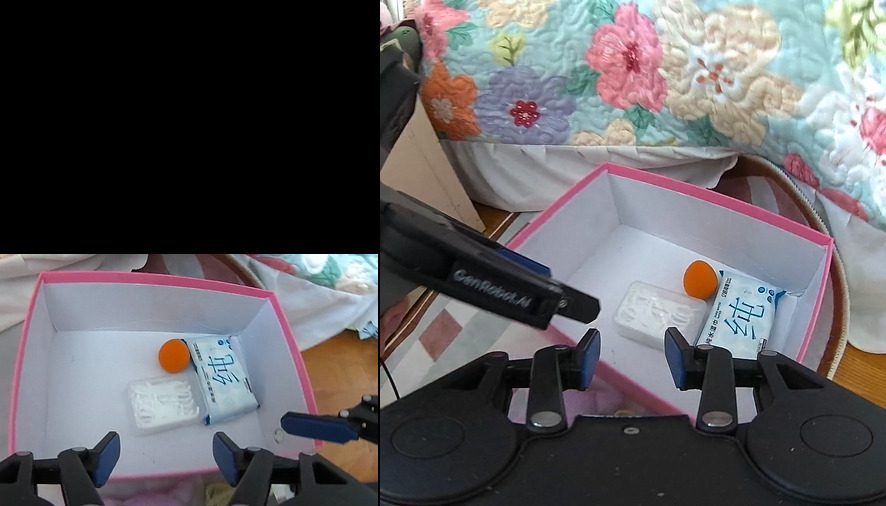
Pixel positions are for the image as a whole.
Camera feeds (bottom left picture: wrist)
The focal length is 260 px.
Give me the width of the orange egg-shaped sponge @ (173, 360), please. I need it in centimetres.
4.1 centimetres or so.
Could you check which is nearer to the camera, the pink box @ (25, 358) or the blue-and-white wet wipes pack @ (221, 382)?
The pink box is closer to the camera.
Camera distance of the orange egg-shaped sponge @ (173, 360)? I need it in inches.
About 12.3 inches.
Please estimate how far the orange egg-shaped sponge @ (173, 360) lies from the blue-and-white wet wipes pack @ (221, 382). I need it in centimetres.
Close to 6.8 centimetres.
